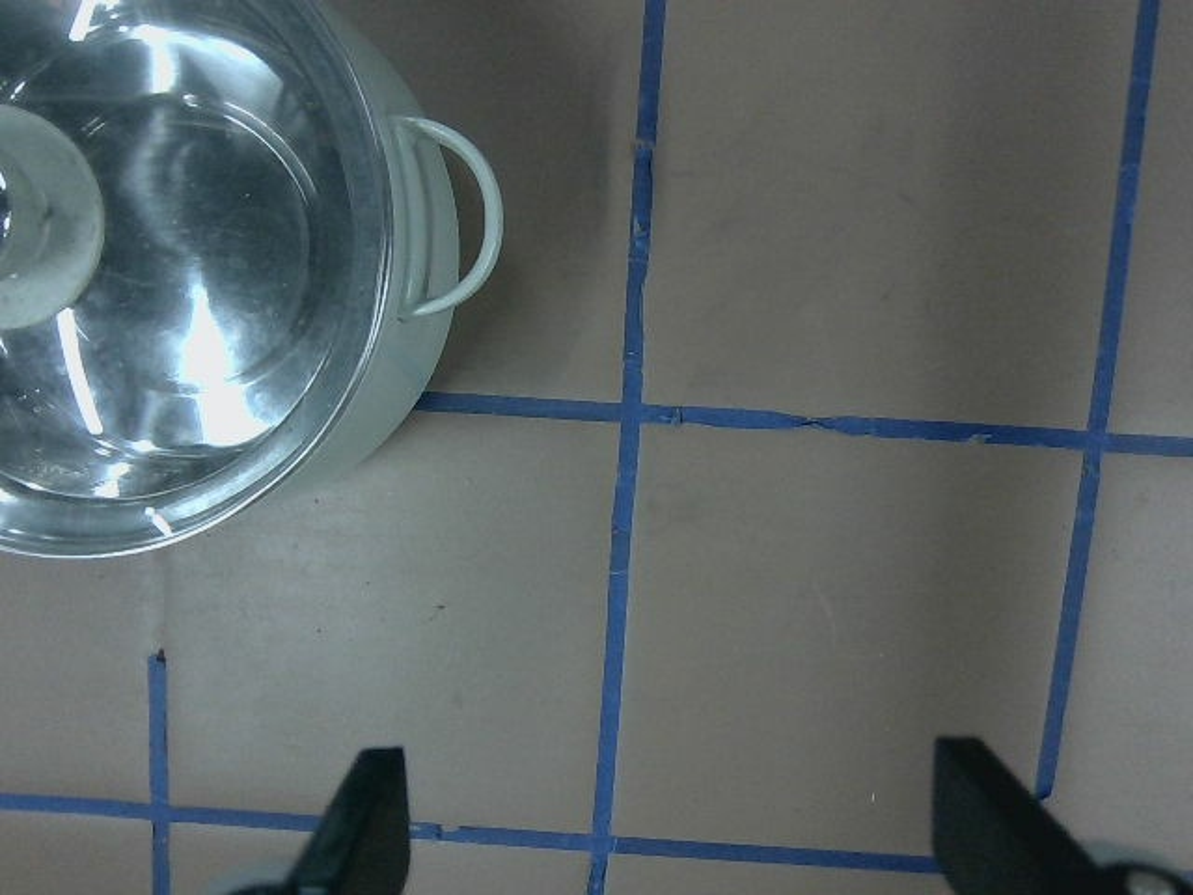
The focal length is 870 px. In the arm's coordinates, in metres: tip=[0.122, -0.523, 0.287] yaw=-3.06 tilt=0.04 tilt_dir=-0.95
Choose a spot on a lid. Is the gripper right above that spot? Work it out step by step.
Lid: at (196, 219)
Spot straight below the gripper: (637, 516)
Error right in the picture ≈ -0.200 m
Error up in the picture ≈ 0.148 m
Picture right, in the arm's axes = (cos(yaw), sin(yaw)) = (cos(-3.06), sin(-3.06)) = (-0.997, -0.082)
Picture up, in the arm's axes = (-sin(yaw), cos(yaw)) = (0.082, -0.997)
Move = error right × picture right + error up × picture up = -0.200 × (-0.997, -0.082) + 0.148 × (0.082, -0.997) = (0.212, -0.131) m
New position = tip + move = (0.122, -0.523) + (0.212, -0.131) = (0.334, -0.654) m
Distance to move = √(0.212² + (-0.131)²) = 0.249 m
Lined up (within 0.02 m)? 0.249 ≥ 0.02, so no
